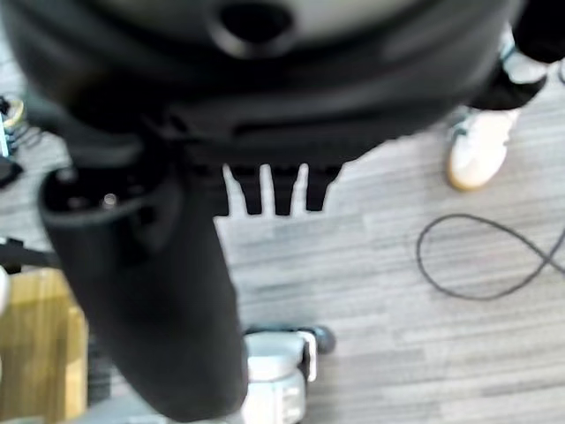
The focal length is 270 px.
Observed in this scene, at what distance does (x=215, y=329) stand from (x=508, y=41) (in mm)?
551

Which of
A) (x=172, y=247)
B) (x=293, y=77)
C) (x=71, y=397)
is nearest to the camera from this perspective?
(x=293, y=77)

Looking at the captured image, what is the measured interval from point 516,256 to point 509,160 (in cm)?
20.2

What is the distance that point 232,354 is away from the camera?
98 millimetres

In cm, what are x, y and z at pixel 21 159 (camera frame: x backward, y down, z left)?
(-74.1, -16.9, 73.1)

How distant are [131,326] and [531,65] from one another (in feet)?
1.863

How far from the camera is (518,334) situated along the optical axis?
18.78 inches

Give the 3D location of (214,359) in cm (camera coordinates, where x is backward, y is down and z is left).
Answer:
(-9.1, 4.8, 2.3)

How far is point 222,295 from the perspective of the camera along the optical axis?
3.48 inches

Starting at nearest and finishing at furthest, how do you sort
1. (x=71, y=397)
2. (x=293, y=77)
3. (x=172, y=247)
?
(x=293, y=77), (x=172, y=247), (x=71, y=397)

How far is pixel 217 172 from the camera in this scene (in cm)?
8.0

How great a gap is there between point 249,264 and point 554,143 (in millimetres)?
693

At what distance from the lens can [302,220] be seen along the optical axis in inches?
23.37

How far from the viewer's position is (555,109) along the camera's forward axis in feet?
1.854

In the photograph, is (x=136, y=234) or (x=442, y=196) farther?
(x=442, y=196)

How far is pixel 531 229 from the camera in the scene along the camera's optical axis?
1.689 feet

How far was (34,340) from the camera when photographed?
498 mm

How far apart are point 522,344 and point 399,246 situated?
0.266 metres

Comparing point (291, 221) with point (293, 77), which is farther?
point (291, 221)

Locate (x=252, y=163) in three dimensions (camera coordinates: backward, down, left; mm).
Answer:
(-66, -14, 7)

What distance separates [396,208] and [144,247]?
22.61 inches

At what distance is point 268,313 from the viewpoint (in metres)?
0.555

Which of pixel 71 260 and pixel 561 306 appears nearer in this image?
pixel 71 260
